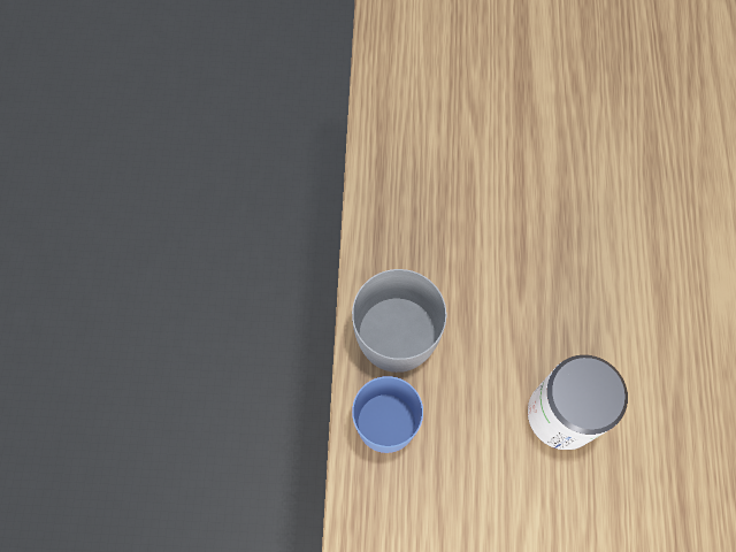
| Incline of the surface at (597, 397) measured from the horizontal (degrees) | 0 |
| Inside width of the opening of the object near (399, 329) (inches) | 4 |
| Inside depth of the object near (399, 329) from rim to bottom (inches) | 3 |
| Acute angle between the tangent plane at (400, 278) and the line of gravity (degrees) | 2 |
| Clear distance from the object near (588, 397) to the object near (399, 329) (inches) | 4 |
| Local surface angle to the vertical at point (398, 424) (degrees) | 90 |
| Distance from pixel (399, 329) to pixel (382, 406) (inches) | 3 |
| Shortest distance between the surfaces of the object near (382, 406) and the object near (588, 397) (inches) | 4 |
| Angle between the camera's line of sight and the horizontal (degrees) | 71 |
